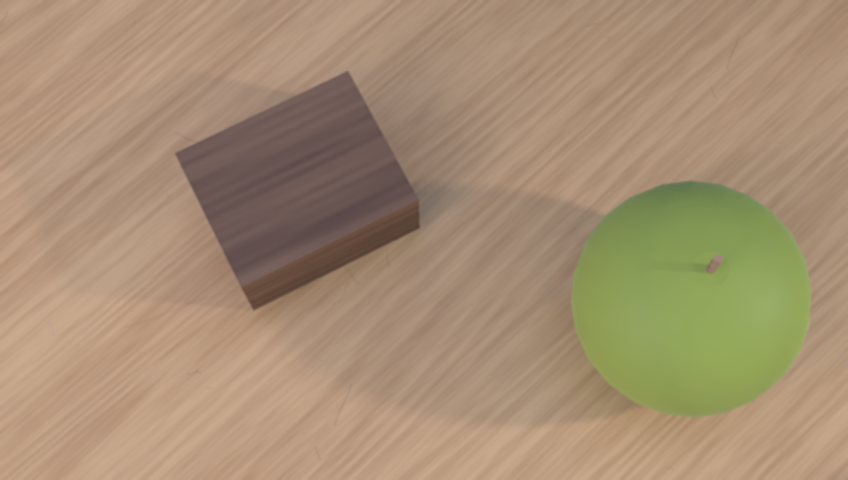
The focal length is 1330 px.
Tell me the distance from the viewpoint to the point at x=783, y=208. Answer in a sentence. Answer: The point at x=783, y=208 sits 42 cm from the camera.
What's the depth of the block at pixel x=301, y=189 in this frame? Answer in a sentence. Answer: The camera is separated from the block at pixel x=301, y=189 by 40 cm.
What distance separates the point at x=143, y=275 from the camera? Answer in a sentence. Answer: The camera is separated from the point at x=143, y=275 by 42 cm.
